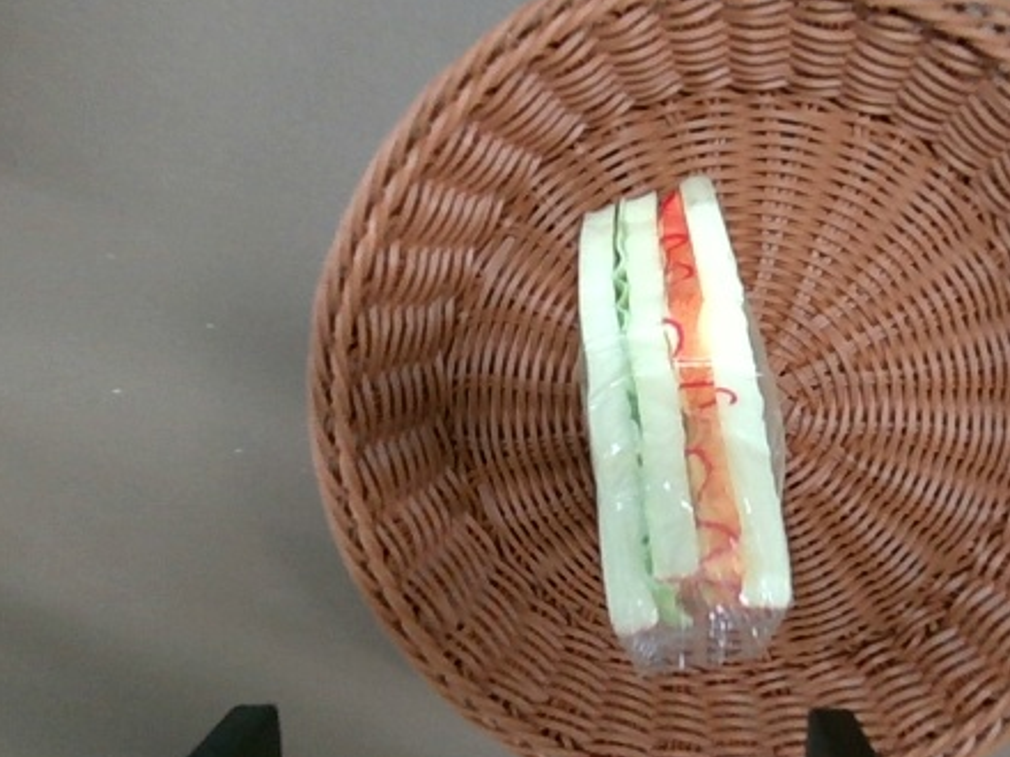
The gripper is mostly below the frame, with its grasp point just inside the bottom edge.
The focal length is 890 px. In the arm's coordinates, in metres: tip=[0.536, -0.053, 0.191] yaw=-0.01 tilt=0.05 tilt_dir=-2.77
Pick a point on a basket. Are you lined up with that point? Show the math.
Basket: at (976, 333)
Going straight down, the gripper lands at: (602, 487)
Offset right in the image ≈ 0.135 m
Offset up in the image ≈ 0.057 m
Image right, in the arm's axes = (cos(yaw), sin(yaw)) = (cos(-0.01), sin(-0.01)) = (1.000, -0.010)
Image up, in the arm's axes = (-sin(yaw), cos(yaw)) = (0.010, 1.000)
Move = offset right × image right + offset up × image up = 0.135 × (1.000, -0.010) + 0.057 × (0.010, 1.000) = (0.136, 0.056) m
Target = tip + move = (0.536, -0.053) + (0.136, 0.056) = (0.672, 0.003) m
Length of the move = √(0.136² + 0.056²) = 0.147 m
Lined up (within 0.02 m)? 0.147 ≥ 0.02, so no
